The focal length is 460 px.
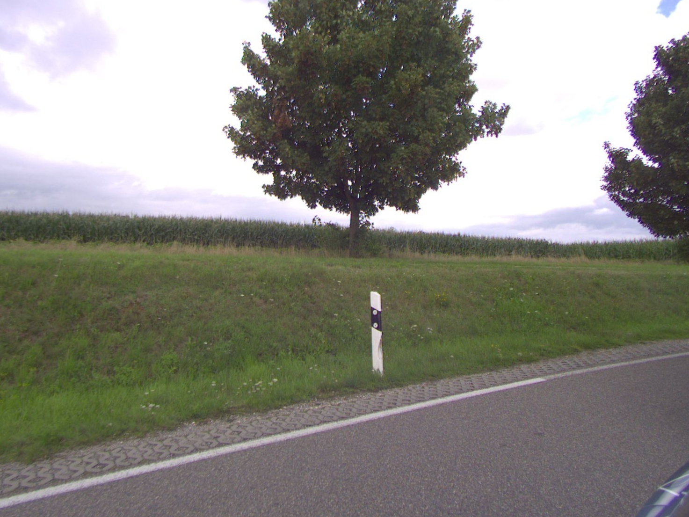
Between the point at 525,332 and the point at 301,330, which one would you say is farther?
the point at 525,332

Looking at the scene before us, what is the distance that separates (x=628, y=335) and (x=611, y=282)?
3.65 metres

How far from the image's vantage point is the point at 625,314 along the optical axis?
11.4 meters

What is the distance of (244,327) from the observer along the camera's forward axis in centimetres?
719

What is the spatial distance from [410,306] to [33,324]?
6.50 metres

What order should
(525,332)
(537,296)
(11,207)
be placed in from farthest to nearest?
1. (11,207)
2. (537,296)
3. (525,332)

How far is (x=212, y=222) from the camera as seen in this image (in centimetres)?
2590

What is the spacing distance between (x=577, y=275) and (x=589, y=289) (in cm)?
60

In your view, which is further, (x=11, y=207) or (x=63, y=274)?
(x=11, y=207)

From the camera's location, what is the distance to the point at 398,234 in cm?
3066

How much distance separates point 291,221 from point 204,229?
586 centimetres

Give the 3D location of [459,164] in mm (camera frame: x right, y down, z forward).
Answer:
(3872, -3085, 16308)

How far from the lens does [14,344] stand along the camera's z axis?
532 centimetres

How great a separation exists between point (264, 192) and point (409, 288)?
36.7 feet

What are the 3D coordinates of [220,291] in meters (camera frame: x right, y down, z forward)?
(-2.13, 0.54, 7.81)

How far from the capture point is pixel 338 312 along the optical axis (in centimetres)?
781

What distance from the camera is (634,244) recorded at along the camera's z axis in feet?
131

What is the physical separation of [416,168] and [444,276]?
7.38m

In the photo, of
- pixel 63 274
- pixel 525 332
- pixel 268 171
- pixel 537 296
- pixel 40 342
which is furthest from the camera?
pixel 268 171

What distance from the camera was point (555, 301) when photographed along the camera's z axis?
442 inches

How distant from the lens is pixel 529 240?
35.6 meters

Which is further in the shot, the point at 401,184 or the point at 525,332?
the point at 401,184

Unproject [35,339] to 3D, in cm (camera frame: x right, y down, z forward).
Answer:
(-396, 101, 561)
